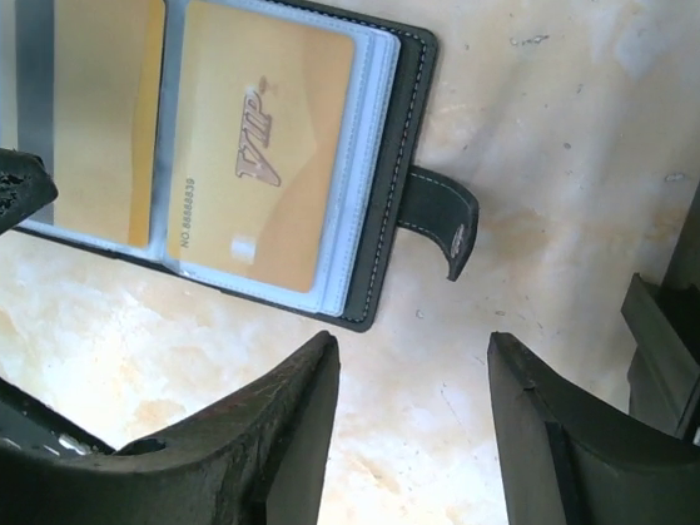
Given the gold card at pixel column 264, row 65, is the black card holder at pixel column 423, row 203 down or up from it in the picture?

down

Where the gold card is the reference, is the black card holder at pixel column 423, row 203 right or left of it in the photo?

right

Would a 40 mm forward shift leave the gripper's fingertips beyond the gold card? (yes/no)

no

